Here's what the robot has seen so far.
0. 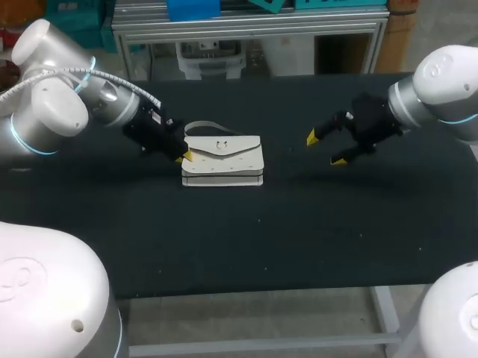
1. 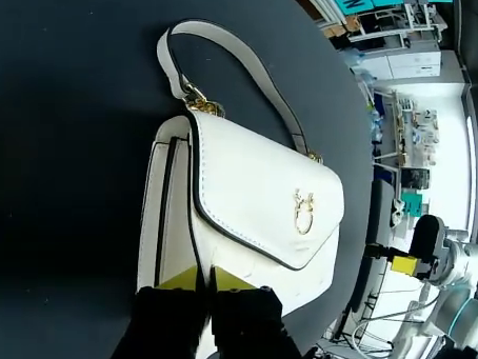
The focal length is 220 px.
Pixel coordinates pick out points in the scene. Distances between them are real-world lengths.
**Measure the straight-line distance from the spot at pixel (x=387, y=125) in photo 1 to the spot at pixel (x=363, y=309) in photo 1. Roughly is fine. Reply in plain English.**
The distance separating the spot at pixel (x=387, y=125) in photo 1 and the spot at pixel (x=363, y=309) in photo 1 is roughly 146 inches.

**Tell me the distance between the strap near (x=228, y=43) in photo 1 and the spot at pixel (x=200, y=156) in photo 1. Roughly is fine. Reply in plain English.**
Measured in 3D, the distance from the strap near (x=228, y=43) in photo 1 to the spot at pixel (x=200, y=156) in photo 1 is 5 inches.

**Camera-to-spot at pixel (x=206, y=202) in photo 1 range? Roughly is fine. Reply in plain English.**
The spot at pixel (x=206, y=202) in photo 1 has a depth from the camera of 4 inches.

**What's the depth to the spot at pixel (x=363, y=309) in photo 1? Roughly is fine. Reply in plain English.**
Measured from the camera, the spot at pixel (x=363, y=309) in photo 1 is 143 inches away.

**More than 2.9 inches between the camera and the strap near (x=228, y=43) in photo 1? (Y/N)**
Y

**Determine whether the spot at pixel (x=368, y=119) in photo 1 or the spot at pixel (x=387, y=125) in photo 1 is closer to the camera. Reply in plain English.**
Of the spot at pixel (x=368, y=119) in photo 1 and the spot at pixel (x=387, y=125) in photo 1, the one in front from the camera's view is the spot at pixel (x=368, y=119) in photo 1.

